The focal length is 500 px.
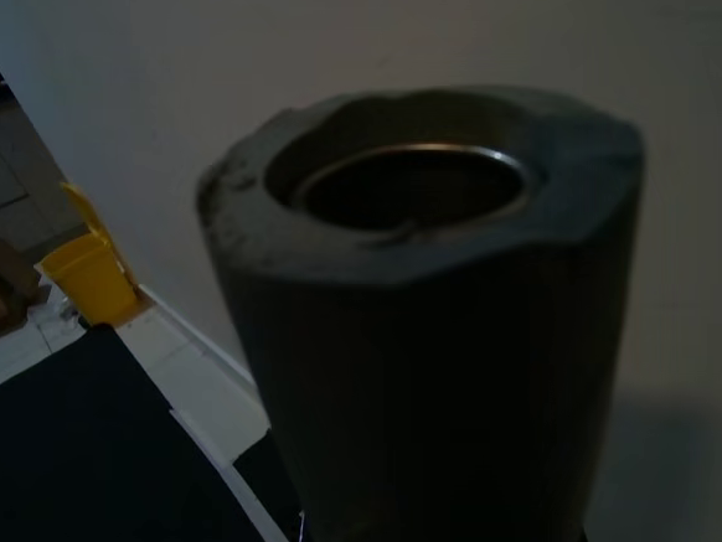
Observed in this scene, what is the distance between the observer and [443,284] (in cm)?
5.9

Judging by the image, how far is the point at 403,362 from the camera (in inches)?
2.41

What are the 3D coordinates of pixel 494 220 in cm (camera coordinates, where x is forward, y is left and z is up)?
(7.7, -2.1, 0.8)

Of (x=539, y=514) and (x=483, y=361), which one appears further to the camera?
(x=539, y=514)

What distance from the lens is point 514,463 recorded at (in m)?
0.075

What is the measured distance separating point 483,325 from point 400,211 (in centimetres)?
3.2

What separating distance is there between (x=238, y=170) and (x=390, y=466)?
5.0 cm

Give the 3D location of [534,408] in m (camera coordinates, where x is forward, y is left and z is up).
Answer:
(0.074, -0.026, -0.020)

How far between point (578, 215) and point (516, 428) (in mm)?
60

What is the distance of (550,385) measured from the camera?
83mm

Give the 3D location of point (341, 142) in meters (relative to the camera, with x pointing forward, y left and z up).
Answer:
(0.089, 0.003, 0.023)

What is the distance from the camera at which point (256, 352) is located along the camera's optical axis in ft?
0.228

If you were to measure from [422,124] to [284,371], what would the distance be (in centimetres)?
5.0

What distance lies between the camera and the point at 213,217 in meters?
0.073

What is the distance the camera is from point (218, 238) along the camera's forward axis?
68 mm

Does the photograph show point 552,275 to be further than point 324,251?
Yes

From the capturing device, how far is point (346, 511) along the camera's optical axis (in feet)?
0.249

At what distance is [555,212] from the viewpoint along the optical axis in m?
0.101
